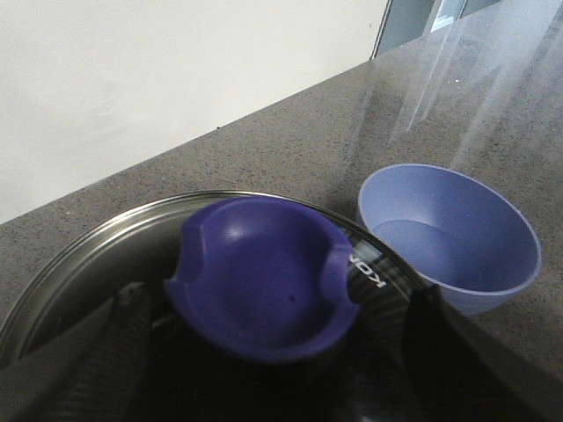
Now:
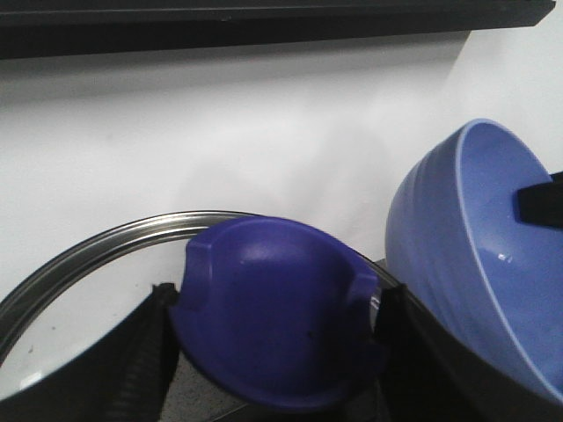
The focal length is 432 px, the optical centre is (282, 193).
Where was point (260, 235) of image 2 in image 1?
moved
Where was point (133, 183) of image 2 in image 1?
out of view
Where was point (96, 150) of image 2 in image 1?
out of view
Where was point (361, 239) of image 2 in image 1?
[118, 131]
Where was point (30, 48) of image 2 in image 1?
out of view
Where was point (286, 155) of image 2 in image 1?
out of view
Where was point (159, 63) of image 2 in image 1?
out of view
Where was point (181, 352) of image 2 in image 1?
on the gripper
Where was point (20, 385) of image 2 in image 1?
out of view
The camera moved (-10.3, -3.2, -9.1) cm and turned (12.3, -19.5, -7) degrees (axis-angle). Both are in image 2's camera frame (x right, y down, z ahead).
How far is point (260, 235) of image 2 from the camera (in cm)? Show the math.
Match in image 1: it moved, so can't triangulate
Depth ~ 13.6 cm
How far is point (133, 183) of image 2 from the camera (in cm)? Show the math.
Match in image 1: out of view, so can't triangulate
Depth ~ 34.1 cm
